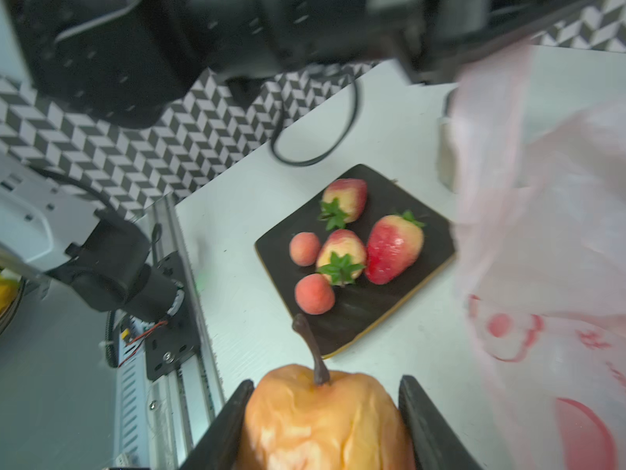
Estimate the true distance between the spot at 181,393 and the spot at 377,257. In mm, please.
The estimated distance from the spot at 377,257 to the spot at 181,393 is 261 mm.

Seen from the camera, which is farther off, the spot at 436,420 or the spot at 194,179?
Comparing the spot at 436,420 with the spot at 194,179, the object at greater depth is the spot at 194,179.

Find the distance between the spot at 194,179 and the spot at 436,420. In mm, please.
The distance from the spot at 194,179 to the spot at 436,420 is 625 mm.

